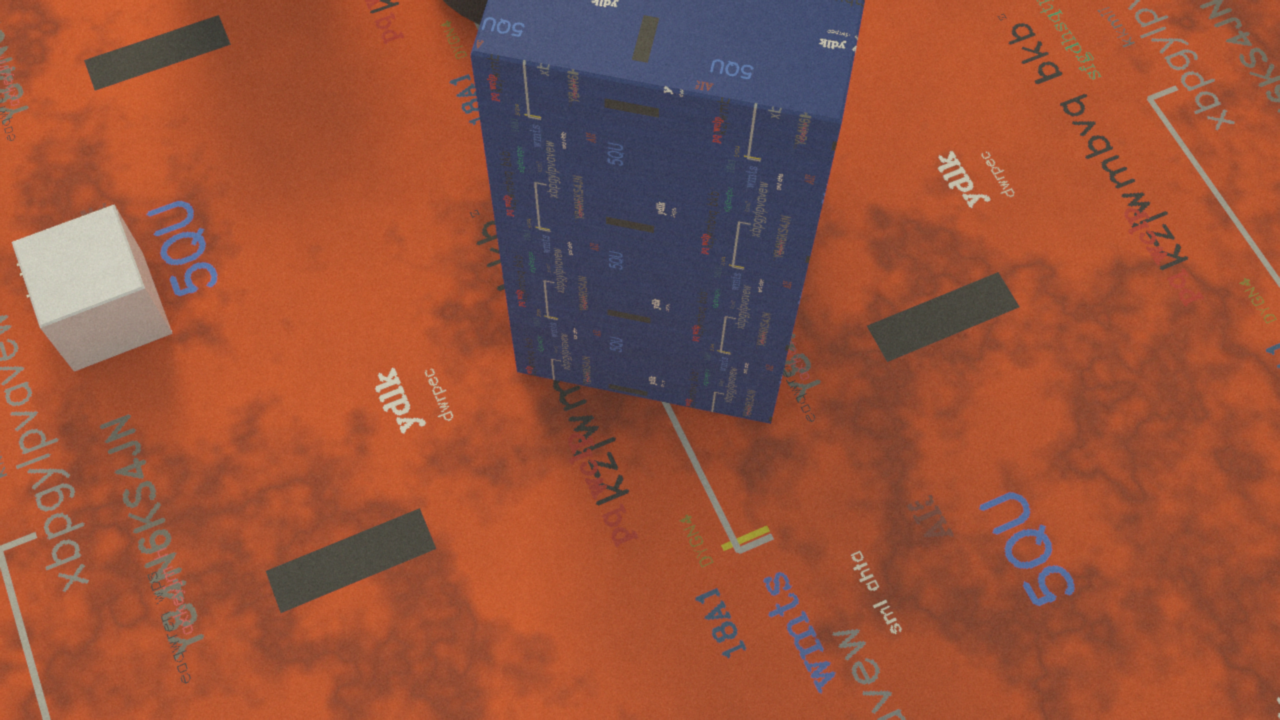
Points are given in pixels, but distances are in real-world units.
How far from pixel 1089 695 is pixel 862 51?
0.850 ft

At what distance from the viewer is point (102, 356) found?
52.8 centimetres

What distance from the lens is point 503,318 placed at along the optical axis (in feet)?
1.773

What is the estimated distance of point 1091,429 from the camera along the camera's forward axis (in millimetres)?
525

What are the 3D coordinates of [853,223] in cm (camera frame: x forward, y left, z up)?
(55.9, -7.9, 5.1)

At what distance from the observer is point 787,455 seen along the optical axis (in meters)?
0.519

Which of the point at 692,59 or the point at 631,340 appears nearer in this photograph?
the point at 692,59

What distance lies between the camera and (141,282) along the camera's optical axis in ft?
1.656

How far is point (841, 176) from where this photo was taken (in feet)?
1.862

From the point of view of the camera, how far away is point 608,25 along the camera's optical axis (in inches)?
14.47

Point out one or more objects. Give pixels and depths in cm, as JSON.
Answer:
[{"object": "cube", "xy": [91, 288], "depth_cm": 50.3}]

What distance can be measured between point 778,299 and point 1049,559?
0.143 metres

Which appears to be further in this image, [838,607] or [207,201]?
[207,201]

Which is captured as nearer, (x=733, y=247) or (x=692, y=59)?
(x=692, y=59)

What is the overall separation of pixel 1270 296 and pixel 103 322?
1.353ft

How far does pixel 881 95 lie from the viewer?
0.583 meters

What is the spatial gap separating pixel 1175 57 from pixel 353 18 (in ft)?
1.063

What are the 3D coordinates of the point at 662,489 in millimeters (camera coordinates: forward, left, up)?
(514, -8, -44)
